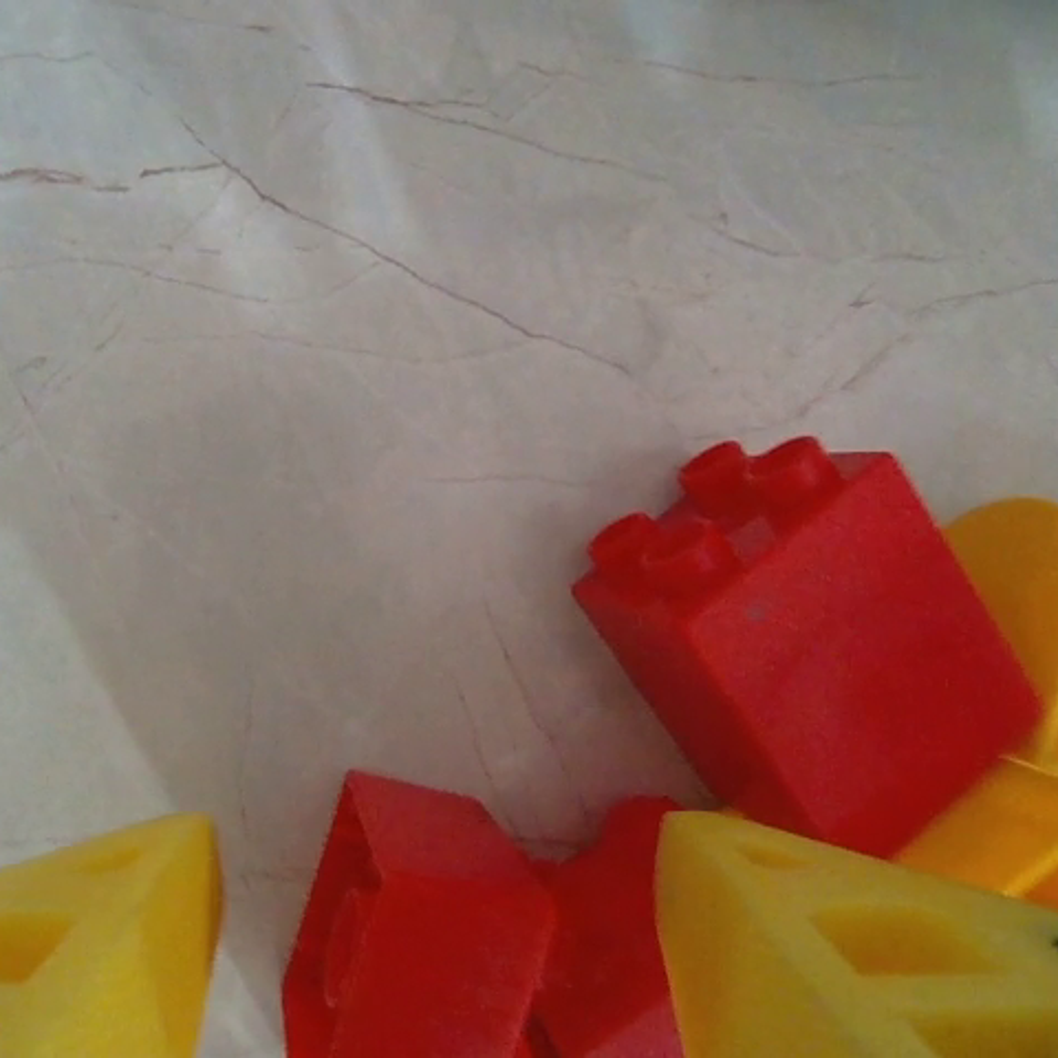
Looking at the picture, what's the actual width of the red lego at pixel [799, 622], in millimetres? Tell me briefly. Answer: Edge to edge, the red lego at pixel [799, 622] spans 42 mm.
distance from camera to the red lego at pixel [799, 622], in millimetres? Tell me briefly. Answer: The camera is separated from the red lego at pixel [799, 622] by 92 mm.
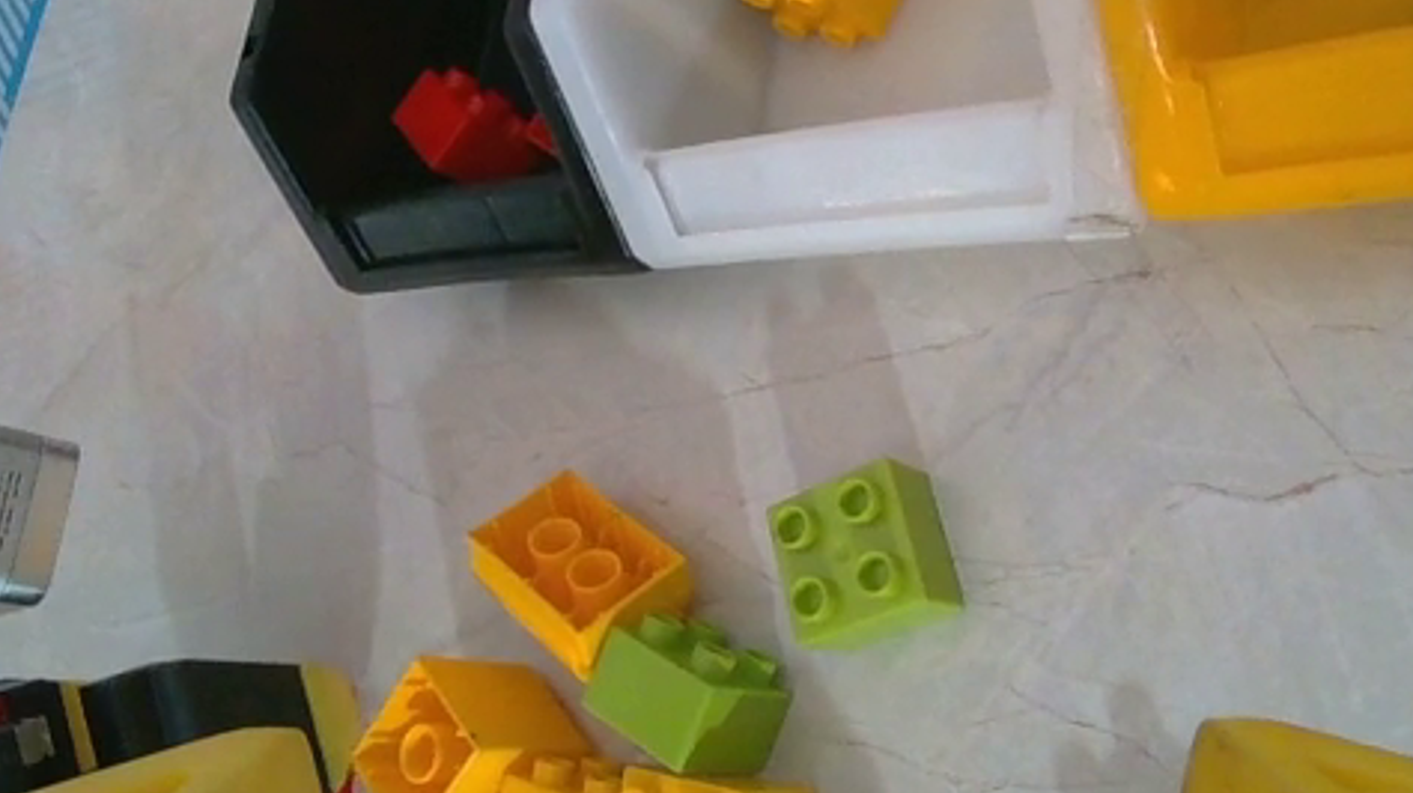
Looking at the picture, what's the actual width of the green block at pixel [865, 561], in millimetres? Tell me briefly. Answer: Edge to edge, the green block at pixel [865, 561] spans 35 mm.
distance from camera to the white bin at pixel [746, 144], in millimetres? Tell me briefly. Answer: The camera is separated from the white bin at pixel [746, 144] by 255 mm.
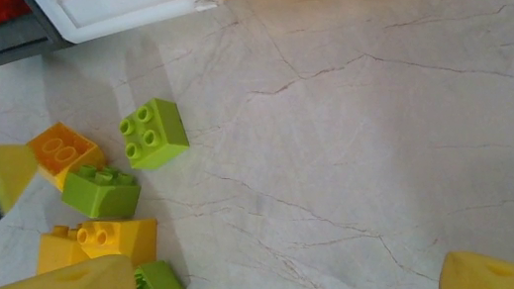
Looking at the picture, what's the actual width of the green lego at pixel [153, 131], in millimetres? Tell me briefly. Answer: Edge to edge, the green lego at pixel [153, 131] spans 35 mm.
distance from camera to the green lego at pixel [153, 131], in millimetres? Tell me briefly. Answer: The camera is separated from the green lego at pixel [153, 131] by 219 mm.
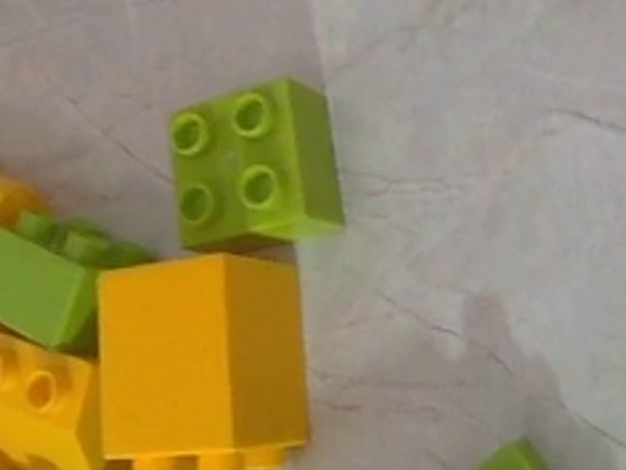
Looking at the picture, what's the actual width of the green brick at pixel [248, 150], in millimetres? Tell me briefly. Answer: Edge to edge, the green brick at pixel [248, 150] spans 35 mm.
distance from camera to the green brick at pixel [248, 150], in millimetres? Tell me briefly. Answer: The camera is separated from the green brick at pixel [248, 150] by 224 mm.
